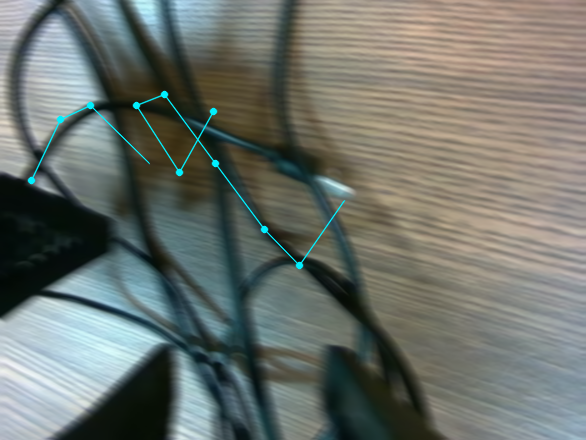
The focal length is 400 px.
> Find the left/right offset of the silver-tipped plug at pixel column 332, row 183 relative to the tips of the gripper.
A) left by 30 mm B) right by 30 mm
B
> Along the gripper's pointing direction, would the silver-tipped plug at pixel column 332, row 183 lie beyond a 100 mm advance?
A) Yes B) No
B
